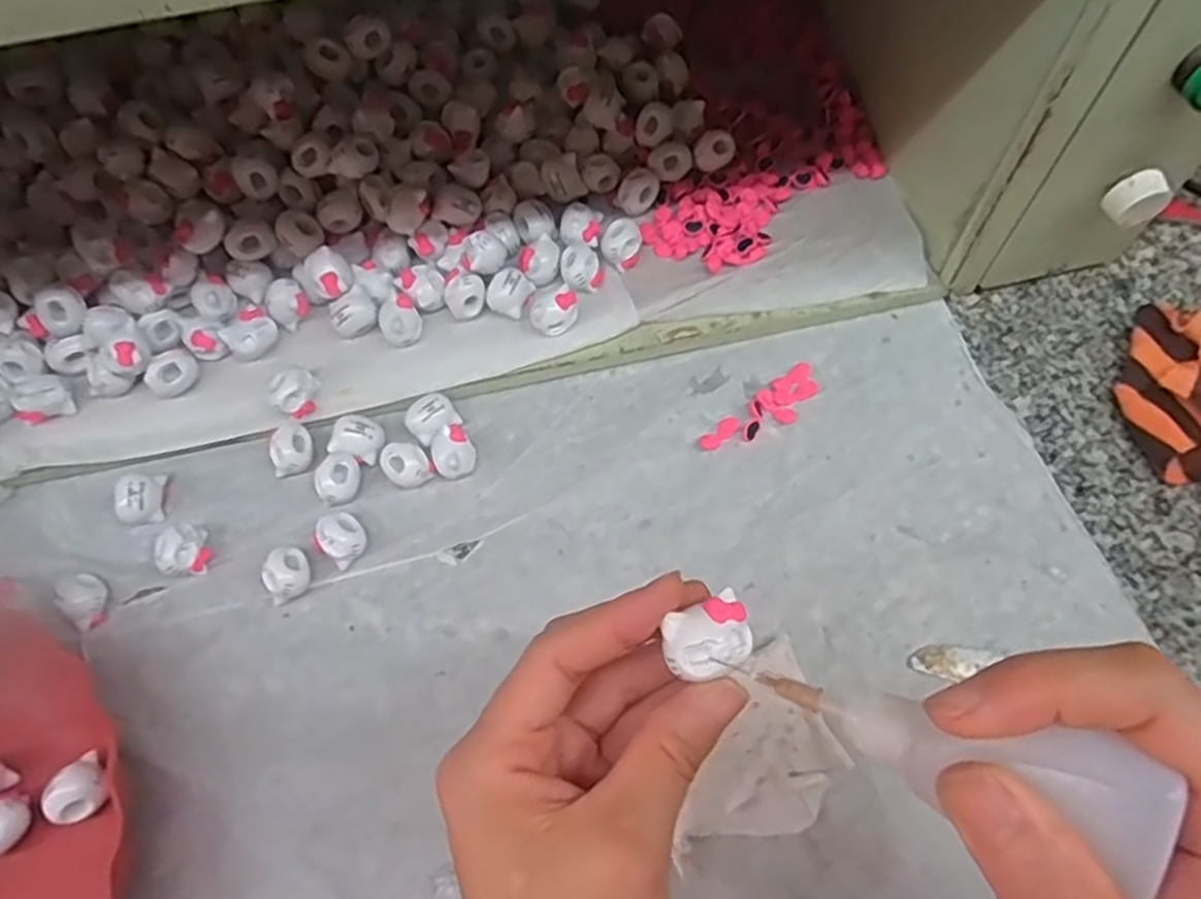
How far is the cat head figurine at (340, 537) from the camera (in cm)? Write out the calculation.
Edges: (319, 518), (359, 557)
Real size ≈ 2.7 cm
Size in the image = √((359 - 319)² + (557 - 518)²) = 56 px
Focal length ≈ 760 px
Depth = focal length · real size / size in the image = 760 · 2.7 / 56 = 36.6 cm
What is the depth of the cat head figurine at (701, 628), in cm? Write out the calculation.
Edges: (663, 657), (748, 621)
Real size ≈ 2.6 cm
Size in the image = √((748 - 663)² + (657 - 621)²) = 92 px
Depth = focal length · real size / size in the image = 760 · 2.6 / 92 = 21.5 cm
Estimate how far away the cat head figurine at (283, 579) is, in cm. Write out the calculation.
Edges: (274, 548), (298, 595)
Real size ≈ 2.6 cm
Size in the image = √((298 - 274)² + (595 - 548)²) = 53 px
Depth = focal length · real size / size in the image = 760 · 2.6 / 53 = 37.3 cm
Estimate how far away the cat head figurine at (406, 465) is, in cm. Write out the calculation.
Edges: (379, 465), (431, 465)
Real size ≈ 2.6 cm
Size in the image = 431 - 379 = 52 px
Depth = focal length · real size / size in the image = 760 · 2.6 / 52 = 38.0 cm
